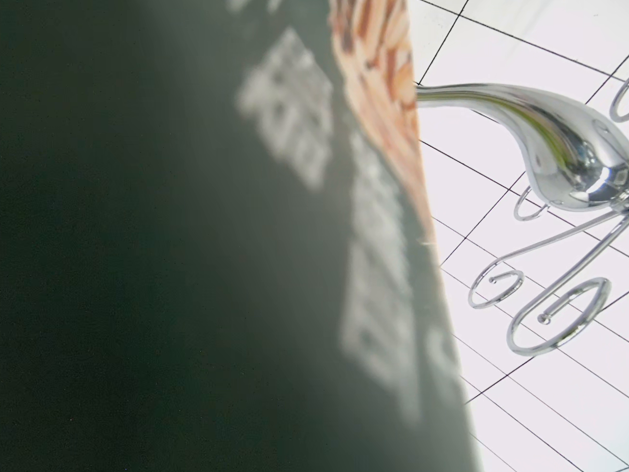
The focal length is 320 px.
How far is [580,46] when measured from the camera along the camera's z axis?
15.52 inches

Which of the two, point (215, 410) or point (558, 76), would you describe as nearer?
point (215, 410)

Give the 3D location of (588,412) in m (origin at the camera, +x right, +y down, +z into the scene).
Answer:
(0.400, 0.246, 0.593)

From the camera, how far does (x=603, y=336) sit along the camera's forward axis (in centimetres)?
54.4

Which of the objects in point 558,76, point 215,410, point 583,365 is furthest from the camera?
point 583,365

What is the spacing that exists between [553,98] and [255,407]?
266mm

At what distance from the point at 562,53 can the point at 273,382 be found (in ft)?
1.573

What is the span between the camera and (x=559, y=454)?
62.3 cm

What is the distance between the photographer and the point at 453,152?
18.14 inches

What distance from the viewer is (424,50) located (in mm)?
427

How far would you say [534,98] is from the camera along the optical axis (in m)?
0.239

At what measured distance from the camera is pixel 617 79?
40.5 centimetres

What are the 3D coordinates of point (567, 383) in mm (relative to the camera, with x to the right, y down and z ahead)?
(369, 206, 585)

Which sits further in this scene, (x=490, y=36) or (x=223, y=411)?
(x=490, y=36)

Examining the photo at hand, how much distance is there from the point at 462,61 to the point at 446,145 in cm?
9.3

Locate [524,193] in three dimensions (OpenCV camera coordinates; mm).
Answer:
(241, -49, 441)

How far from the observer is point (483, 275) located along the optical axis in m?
0.500

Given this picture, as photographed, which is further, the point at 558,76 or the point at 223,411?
the point at 558,76

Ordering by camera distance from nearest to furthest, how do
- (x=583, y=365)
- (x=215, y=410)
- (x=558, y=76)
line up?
1. (x=215, y=410)
2. (x=558, y=76)
3. (x=583, y=365)

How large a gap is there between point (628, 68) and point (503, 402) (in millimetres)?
479

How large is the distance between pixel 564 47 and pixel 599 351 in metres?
0.394

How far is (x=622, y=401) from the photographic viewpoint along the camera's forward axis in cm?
57.0

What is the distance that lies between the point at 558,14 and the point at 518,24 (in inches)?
1.33
